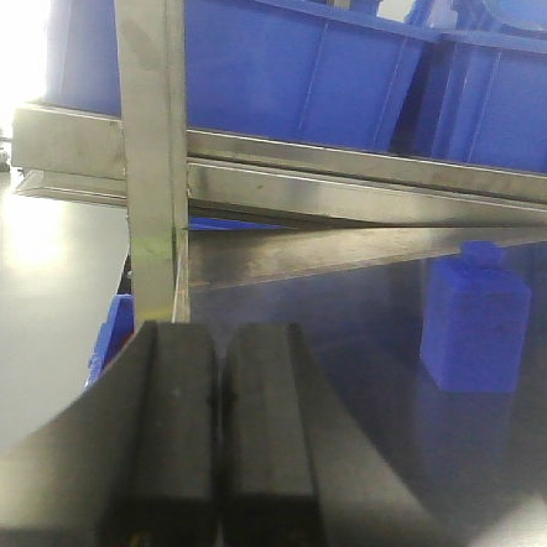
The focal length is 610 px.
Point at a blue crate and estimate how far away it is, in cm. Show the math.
Position in the image: (510, 102)
Edge pixels: (511, 167), (528, 38)
Size in pixels = sqrt((528 - 511)**2 + (167 - 38)**2) = 130 px
True size ~ 14.7 cm
Depth = focal length * true size / size in pixels = 610 * 14.7 / 130 = 69.0 cm
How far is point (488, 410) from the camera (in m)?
0.35
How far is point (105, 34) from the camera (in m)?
0.68
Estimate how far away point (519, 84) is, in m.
0.70
